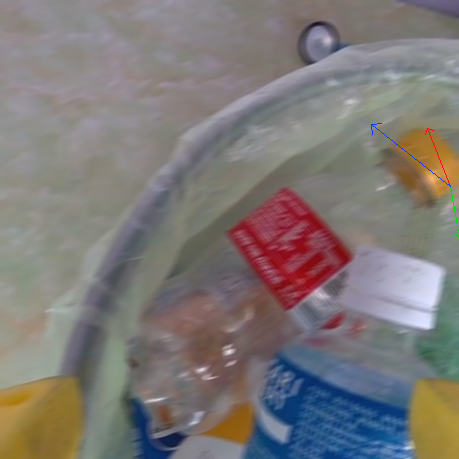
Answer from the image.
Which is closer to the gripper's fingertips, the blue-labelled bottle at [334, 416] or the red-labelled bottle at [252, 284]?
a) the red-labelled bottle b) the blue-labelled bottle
b
